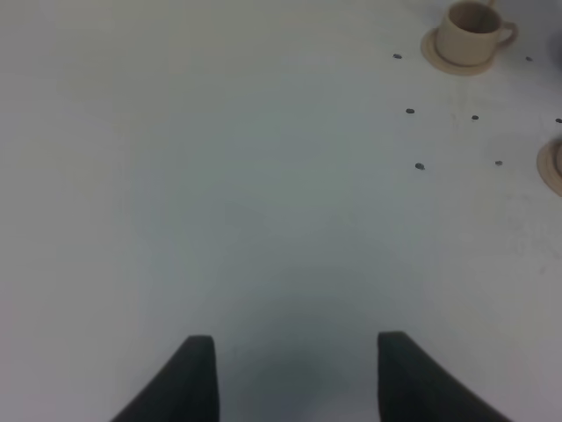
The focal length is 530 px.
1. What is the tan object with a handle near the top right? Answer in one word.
Cup
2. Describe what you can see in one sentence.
A pale, mostly empty tabletop with a tan cup on a saucer near the top right, a few small dark bits scattered nearby, part of another round tan item at the right edge, and two dark gripper fingers at the bottom.
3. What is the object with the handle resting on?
It is resting on a round tan saucer.
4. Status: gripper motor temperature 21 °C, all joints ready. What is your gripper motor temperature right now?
My gripper motor temperature is 21 °C.
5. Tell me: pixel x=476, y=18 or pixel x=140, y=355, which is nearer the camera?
Pixel x=140, y=355.
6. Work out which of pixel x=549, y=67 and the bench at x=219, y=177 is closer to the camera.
The bench at x=219, y=177.
